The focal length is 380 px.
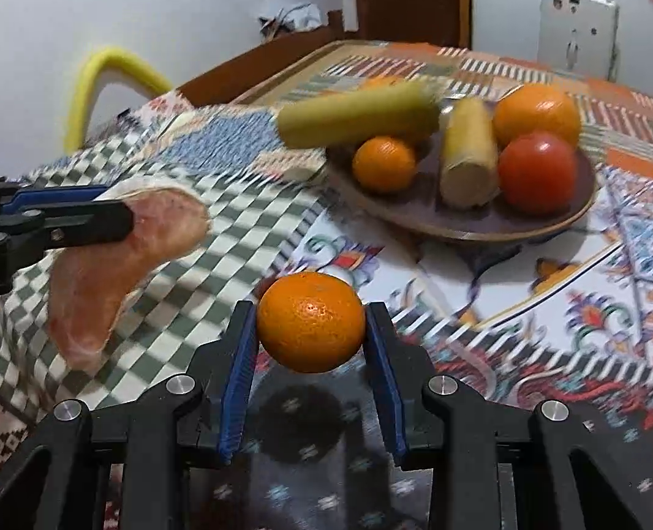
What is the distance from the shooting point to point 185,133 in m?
0.366

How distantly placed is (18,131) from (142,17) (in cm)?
65.1

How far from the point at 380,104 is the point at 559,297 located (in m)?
0.149

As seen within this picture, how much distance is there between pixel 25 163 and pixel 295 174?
3.855 ft

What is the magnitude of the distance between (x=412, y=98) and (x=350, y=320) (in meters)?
0.148

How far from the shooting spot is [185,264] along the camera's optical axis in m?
0.214

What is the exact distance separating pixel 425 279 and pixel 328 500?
0.117 meters

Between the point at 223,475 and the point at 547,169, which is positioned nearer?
the point at 223,475

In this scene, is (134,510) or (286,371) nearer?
(134,510)

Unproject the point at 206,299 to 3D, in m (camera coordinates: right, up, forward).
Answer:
(-0.064, -0.019, 0.195)

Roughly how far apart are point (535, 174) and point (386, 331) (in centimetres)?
14.0

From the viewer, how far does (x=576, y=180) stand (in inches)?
8.19

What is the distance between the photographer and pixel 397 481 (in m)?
0.122

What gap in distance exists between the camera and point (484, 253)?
0.659 feet

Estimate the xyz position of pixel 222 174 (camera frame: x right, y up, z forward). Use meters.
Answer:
(-0.083, 0.071, 0.289)

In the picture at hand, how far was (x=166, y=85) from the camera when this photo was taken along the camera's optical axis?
4.283ft

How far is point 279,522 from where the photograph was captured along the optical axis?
0.371ft

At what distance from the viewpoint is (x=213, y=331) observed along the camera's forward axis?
180 mm

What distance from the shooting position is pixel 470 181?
0.199 metres

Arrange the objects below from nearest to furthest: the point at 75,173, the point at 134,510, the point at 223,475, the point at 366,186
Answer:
1. the point at 134,510
2. the point at 223,475
3. the point at 366,186
4. the point at 75,173

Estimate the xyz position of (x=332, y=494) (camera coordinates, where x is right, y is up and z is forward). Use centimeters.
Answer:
(0.3, -8.5, 12.1)

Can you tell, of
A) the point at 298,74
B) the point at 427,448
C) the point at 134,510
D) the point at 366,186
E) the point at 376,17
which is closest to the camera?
the point at 134,510

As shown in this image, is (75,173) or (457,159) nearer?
(457,159)
